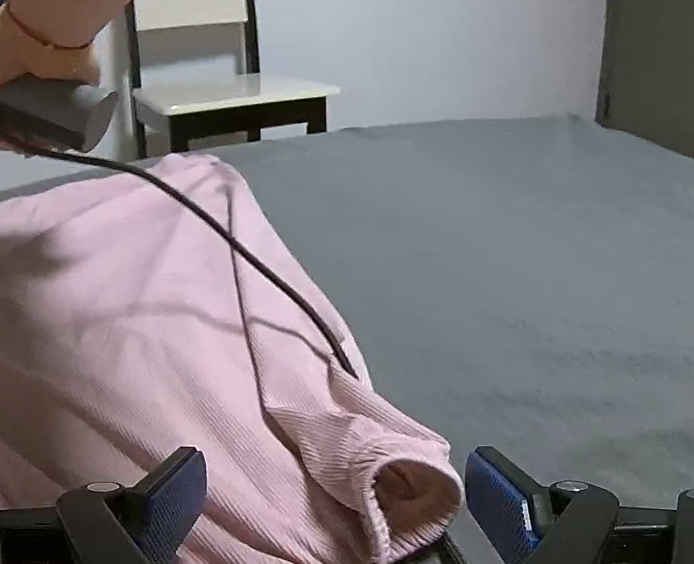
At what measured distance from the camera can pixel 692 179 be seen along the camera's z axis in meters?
0.763

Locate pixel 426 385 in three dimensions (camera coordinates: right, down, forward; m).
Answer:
(0.044, 0.057, 0.329)

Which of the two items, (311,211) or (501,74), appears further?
(501,74)

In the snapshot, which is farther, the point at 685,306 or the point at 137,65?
the point at 137,65

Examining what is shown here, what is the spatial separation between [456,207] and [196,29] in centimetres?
125.5

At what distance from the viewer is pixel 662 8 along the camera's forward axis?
2.148 metres

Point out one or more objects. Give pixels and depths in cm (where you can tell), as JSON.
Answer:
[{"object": "sleeve cuff", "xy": [400, 479]}, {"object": "grey-sheeted bed", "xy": [576, 272], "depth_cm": 46.5}, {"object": "pink ribbed knit sweater", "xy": [35, 366]}]

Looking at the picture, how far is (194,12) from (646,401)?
1.513m

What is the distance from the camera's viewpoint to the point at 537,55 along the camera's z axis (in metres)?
2.242

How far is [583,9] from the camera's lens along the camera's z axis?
228.3 centimetres

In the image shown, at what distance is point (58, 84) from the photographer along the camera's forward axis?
28.2cm

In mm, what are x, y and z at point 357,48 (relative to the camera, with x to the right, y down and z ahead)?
(34, -752, 1840)

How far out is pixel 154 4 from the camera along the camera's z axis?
1.397 meters

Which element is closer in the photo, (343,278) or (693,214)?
(343,278)

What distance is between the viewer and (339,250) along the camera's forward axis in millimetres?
478

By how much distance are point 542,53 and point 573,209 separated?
193.9 cm

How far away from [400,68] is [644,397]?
5.940ft

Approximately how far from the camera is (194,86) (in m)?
1.528
